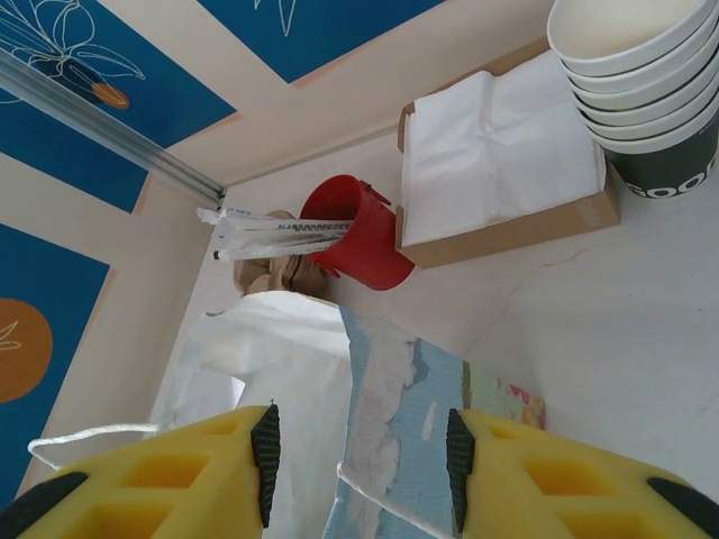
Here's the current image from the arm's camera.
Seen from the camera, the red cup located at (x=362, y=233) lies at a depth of 0.45 meters.
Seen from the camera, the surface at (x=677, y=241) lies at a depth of 0.36 meters.
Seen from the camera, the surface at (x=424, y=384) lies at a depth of 0.24 meters.
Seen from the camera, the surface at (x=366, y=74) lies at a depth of 0.59 meters.
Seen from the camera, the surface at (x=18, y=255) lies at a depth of 0.71 meters.
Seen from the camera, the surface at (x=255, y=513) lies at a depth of 0.08 meters.
